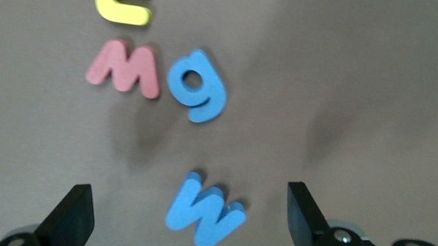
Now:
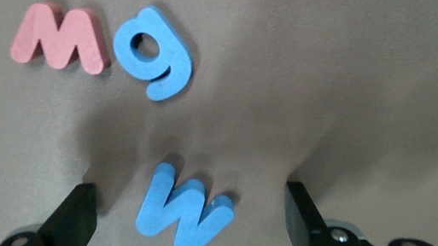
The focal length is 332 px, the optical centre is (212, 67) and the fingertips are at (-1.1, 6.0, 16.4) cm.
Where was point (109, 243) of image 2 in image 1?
[140, 235]
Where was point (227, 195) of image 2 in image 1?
[241, 201]
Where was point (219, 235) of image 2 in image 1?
[231, 233]
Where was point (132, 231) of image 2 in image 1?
[161, 226]
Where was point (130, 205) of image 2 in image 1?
[161, 204]
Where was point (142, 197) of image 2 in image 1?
[172, 199]
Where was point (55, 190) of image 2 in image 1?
[101, 189]
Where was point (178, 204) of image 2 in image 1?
[202, 206]
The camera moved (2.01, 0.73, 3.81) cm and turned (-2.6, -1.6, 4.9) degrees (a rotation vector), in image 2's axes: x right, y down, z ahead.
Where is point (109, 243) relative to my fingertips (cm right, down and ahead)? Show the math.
In image 1: (140, 235)
Lens distortion: small
Corrected for the turn = (140, 235) rotated by (2.6, 1.6, -4.9) degrees = (165, 221)
Shift in x = 165 - 109 = 56 px
Pixels from centre = 165 - 212 = -47 px
Depth = (focal length * move right - pixels from centre * move ahead) / shift = (332 * 2.01 - (-47) * 3.81) / 56 = (667.32 - (-179.07)) / 56 = 846.39 / 56 = 15.1 cm
Right of the camera = (x - centre x) * depth / focal length = (109 - 212) * 15.1 / 332 = -4.7 cm
Down from the camera = (y - centre y) * depth / focal length = (243 - 67) * 15.1 / 332 = 8.0 cm
From the fingertips = (right, down, depth) - fingertips = (-4.7, 8.0, 15.1) - (-1.1, 6.0, 16.4) = (-3.6, 2.0, -1.3) cm
Would closing now pinch that exact spot? no
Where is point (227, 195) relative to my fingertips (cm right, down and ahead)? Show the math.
In image 1: (241, 201)
Lens distortion: small
Corrected for the turn = (241, 201) rotated by (2.6, 1.6, -4.9) degrees = (260, 181)
Shift in x = 260 - 227 = 33 px
Pixels from centre = 260 - 212 = 48 px
Depth = (focal length * move right - pixels from centre * move ahead) / shift = (332 * 2.01 - 48 * 3.81) / 33 = (667.32 - 182.88) / 33 = 484.44 / 33 = 14.7 cm
Right of the camera = (x - centre x) * depth / focal length = (227 - 212) * 14.7 / 332 = 0.7 cm
Down from the camera = (y - centre y) * depth / focal length = (195 - 67) * 14.7 / 332 = 5.7 cm
From the fingertips = (right, down, depth) - fingertips = (0.7, 5.7, 14.7) - (-1.1, 6.0, 16.4) = (1.8, -0.3, -1.7) cm
Would closing now pinch that exact spot? yes
